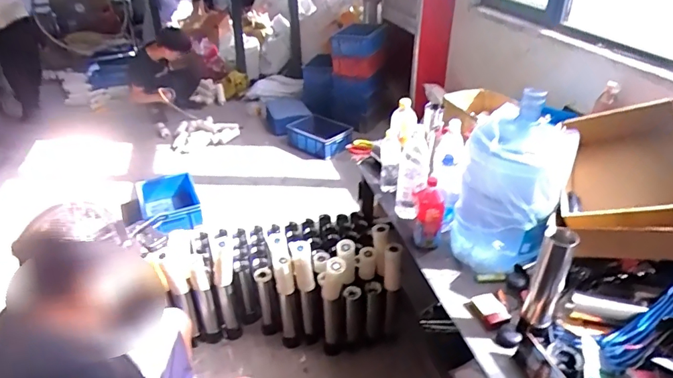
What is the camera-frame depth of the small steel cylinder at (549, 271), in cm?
102.9
